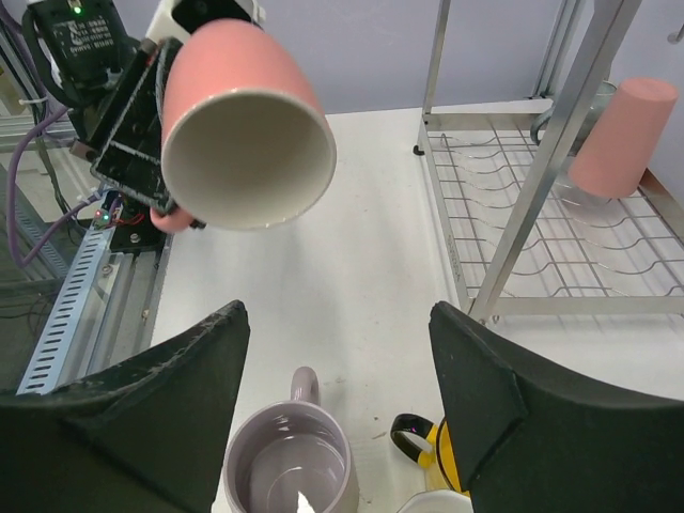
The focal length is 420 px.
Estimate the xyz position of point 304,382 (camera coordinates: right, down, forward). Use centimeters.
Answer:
(-3.3, 10.2, 34.4)

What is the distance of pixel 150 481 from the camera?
0.07 metres

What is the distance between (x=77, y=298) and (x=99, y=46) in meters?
0.33

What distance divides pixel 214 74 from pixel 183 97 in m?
0.02

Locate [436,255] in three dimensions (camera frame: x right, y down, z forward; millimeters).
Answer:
(121, -5, 542)

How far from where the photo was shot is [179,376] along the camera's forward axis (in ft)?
0.28

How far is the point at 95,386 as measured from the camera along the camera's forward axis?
0.07 metres

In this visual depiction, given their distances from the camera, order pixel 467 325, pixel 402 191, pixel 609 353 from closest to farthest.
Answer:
pixel 467 325, pixel 609 353, pixel 402 191

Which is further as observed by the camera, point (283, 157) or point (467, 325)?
point (283, 157)

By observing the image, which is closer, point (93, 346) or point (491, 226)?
point (93, 346)

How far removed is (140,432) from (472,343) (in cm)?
7.4

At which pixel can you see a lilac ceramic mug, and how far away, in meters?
(289, 466), 0.364 meters

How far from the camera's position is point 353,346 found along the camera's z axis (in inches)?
17.79

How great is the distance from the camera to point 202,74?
0.18 metres

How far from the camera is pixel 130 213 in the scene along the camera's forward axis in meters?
0.59

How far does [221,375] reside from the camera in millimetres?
115

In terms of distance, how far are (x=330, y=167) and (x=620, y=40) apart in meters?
0.16

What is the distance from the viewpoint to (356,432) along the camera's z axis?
390 mm
